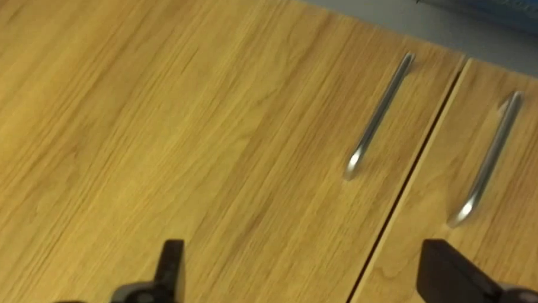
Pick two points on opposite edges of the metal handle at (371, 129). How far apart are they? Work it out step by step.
Real size ≈ 10.8 cm
Edge pixels: (346, 179), (410, 53)
Size in the image = √((410 − 346)² + (179 − 53)²) = 141 px
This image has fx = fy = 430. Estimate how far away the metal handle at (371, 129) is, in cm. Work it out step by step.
Distance from the camera = focal length × real size / size in the image = 430 × 10.8 / 141 = 32.9 cm
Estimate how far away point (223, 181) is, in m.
0.341
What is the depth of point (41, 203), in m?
0.361
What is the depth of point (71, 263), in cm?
33.8
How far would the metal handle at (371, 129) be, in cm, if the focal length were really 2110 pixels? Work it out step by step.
Distance from the camera = focal length × real size / size in the image = 2110 × 10.8 / 141 = 161.6 cm
